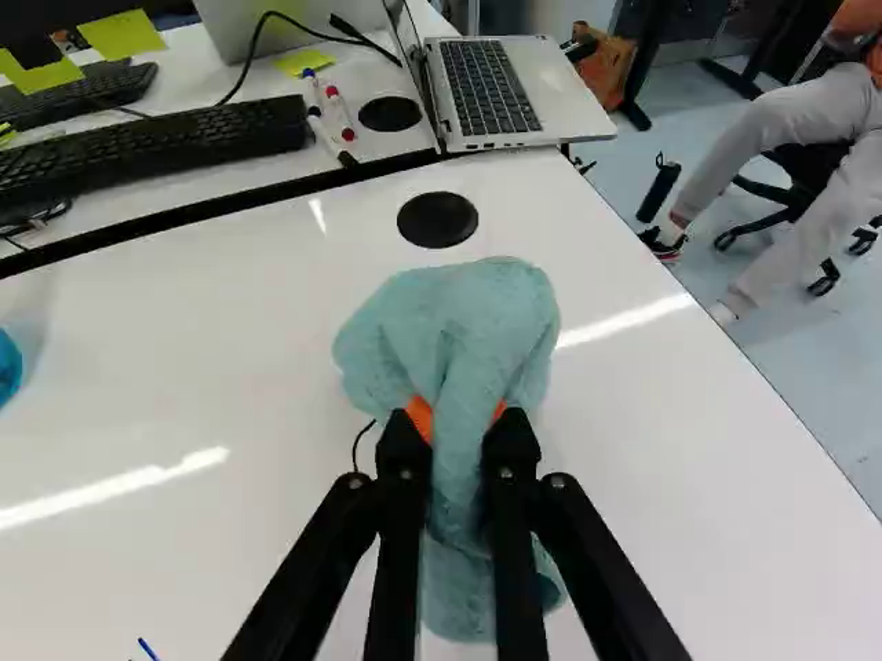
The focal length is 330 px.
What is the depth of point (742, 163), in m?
1.04
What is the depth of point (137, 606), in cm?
19.9
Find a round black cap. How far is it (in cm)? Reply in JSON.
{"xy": [437, 219], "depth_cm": 36.5}
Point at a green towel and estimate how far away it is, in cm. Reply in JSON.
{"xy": [448, 332], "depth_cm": 13.2}
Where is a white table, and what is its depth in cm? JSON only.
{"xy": [208, 358], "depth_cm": 28.5}
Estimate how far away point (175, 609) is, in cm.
19.9
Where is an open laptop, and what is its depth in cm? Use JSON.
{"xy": [503, 90], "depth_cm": 46.5}
